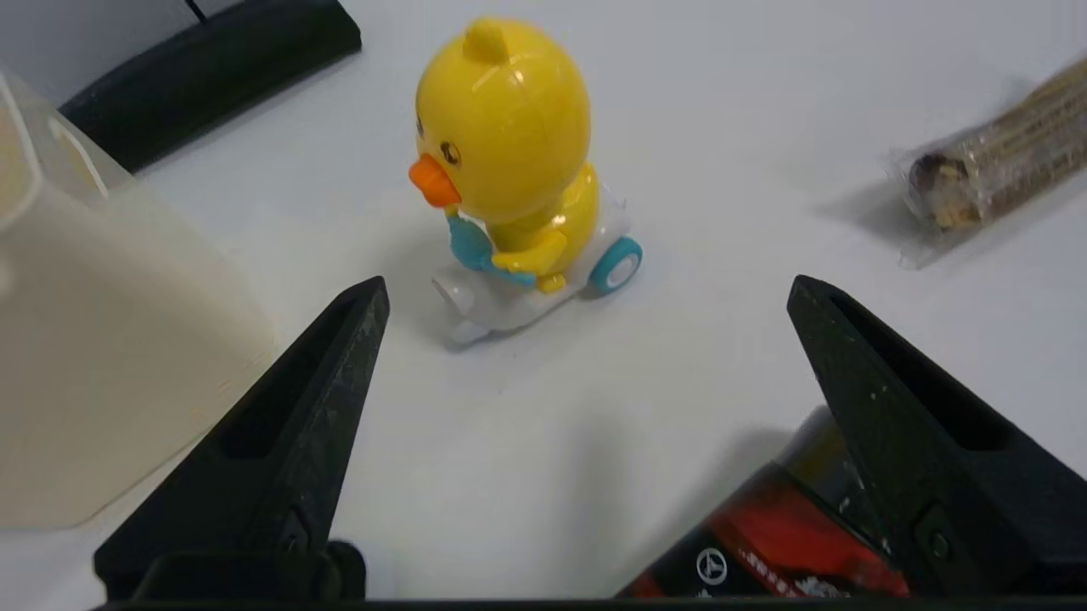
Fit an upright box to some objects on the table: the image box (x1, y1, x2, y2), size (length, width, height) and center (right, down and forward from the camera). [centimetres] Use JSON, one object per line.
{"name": "yellow duck toy", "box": [409, 18, 600, 294], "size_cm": [5.6, 3.0, 12.6], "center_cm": [-0.6, -3.2, 19.1]}

